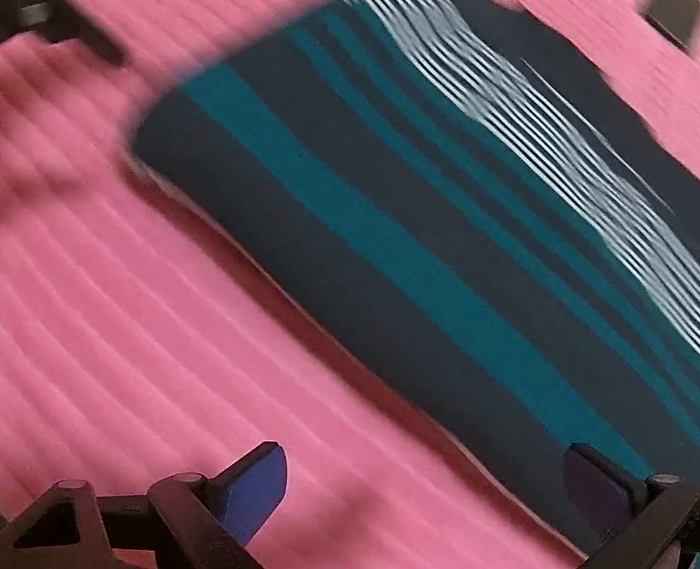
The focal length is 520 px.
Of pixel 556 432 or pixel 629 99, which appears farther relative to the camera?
pixel 629 99

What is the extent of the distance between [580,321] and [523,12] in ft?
0.817

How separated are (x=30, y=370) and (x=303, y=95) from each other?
18.9 centimetres

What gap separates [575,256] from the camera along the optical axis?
0.891 ft

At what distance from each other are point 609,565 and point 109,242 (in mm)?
236

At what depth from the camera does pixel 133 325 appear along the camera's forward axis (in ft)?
0.726

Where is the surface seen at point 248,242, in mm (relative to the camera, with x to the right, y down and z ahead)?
(-46, -19, 234)

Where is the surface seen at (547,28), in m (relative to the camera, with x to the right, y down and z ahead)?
(0.147, -0.202, 0.349)

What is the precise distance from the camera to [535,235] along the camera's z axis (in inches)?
10.54

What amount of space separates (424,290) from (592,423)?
111mm

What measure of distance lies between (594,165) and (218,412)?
0.266 m

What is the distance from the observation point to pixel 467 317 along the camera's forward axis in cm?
23.9

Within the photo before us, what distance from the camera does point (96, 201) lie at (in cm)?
23.4

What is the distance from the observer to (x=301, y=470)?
0.219 metres

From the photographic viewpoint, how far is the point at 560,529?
8.78 inches

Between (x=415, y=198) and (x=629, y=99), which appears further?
(x=629, y=99)

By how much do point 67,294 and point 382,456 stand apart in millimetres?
165

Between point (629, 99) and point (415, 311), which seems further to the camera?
point (629, 99)

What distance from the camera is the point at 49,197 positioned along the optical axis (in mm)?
228

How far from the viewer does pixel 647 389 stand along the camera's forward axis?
25.5cm

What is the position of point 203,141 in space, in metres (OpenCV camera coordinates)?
(-0.071, -0.068, 0.237)
